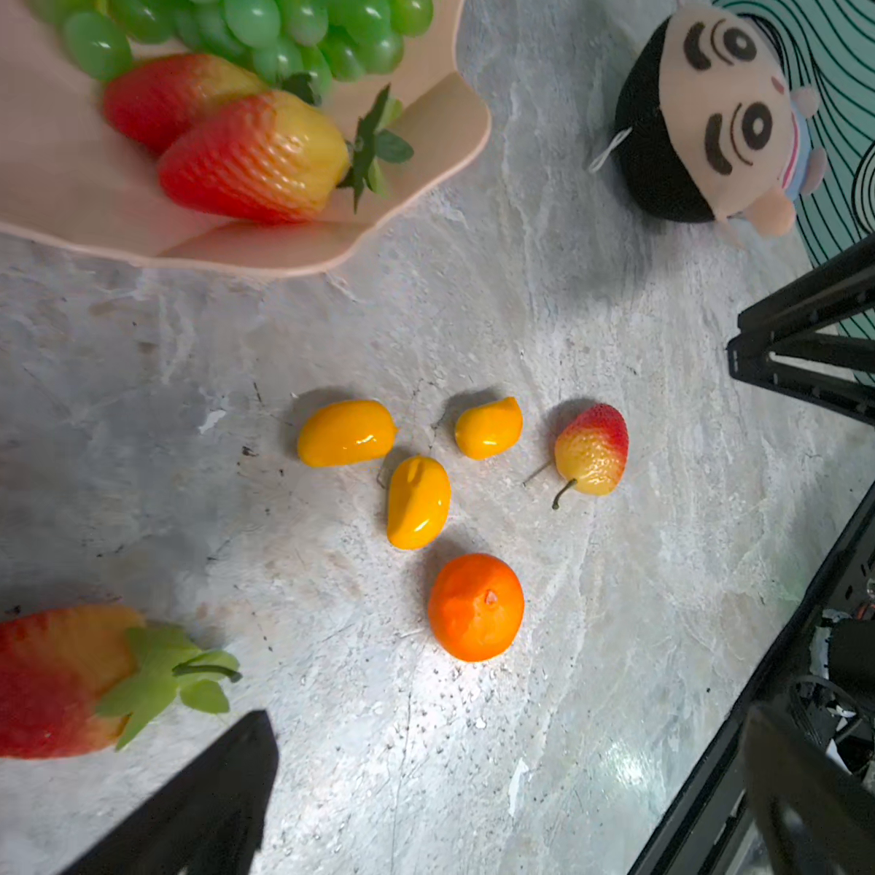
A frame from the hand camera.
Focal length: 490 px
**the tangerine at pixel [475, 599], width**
39 mm.

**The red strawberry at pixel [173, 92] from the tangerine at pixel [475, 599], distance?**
203 mm.

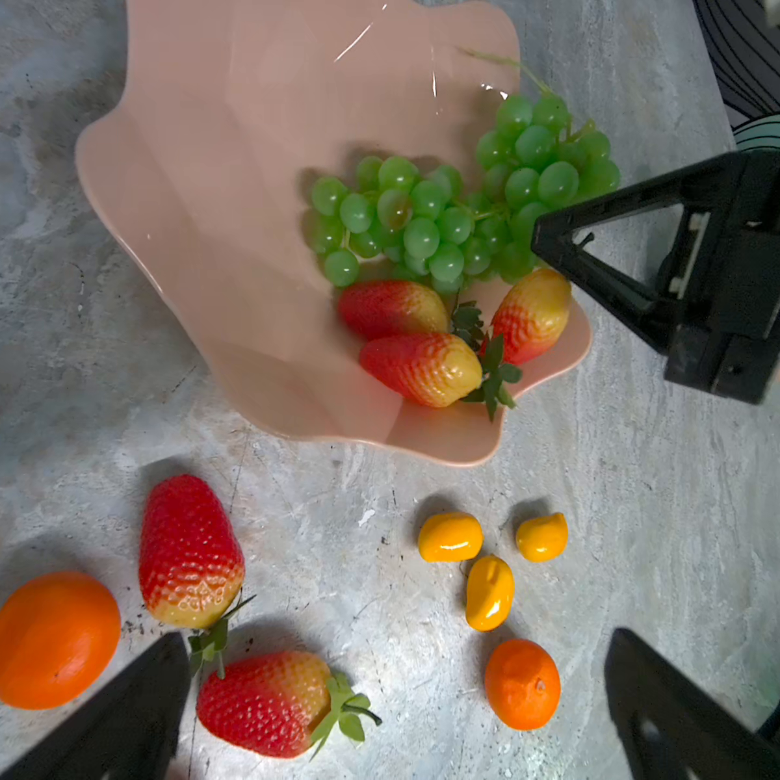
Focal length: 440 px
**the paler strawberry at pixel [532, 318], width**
32 mm.

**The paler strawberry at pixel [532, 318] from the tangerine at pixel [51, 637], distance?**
228 mm.

